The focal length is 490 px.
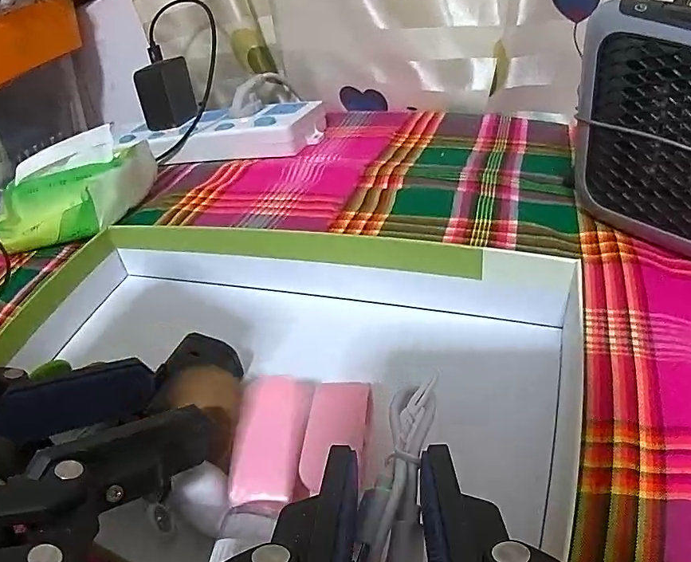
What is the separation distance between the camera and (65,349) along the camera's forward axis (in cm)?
22.9

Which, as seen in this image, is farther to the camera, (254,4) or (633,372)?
(254,4)

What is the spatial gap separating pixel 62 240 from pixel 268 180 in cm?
16.2

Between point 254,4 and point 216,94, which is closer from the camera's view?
point 254,4

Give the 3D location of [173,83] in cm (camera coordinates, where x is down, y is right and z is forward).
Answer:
(-19.1, -16.5, 42.3)

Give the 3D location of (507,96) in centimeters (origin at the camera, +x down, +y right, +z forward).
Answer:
(-16.9, 14.1, 40.2)

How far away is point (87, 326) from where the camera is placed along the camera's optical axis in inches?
9.52

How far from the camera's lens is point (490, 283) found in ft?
0.618

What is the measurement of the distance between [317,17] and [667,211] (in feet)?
1.111

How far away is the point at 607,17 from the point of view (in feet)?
0.637

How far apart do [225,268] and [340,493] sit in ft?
0.536

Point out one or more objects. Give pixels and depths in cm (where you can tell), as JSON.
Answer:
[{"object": "box", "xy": [305, 265], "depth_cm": 21.9}, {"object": "pink case", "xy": [299, 432], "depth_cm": 14.2}, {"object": "coiled white cable", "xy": [405, 456]}]

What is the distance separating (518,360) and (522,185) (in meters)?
0.164

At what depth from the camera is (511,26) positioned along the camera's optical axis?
1.132 ft

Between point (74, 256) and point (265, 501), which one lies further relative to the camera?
point (74, 256)

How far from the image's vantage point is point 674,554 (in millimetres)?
107

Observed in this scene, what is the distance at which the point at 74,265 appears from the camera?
0.770 ft

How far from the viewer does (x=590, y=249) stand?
238mm
